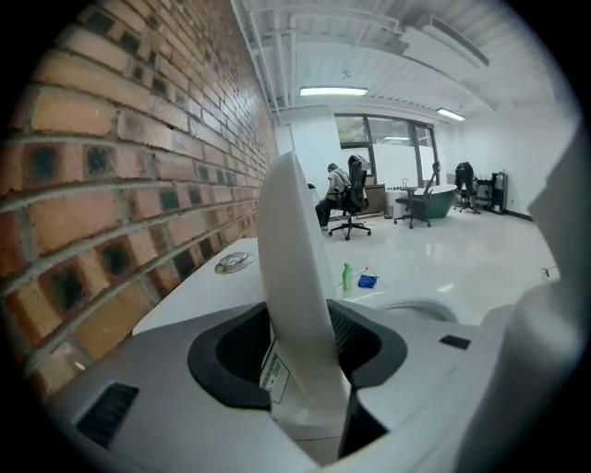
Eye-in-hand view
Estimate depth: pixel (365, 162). 1.71 m.
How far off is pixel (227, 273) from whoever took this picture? 0.20 m.
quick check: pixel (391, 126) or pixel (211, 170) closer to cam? Pixel (211, 170).
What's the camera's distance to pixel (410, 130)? 2.87 m.
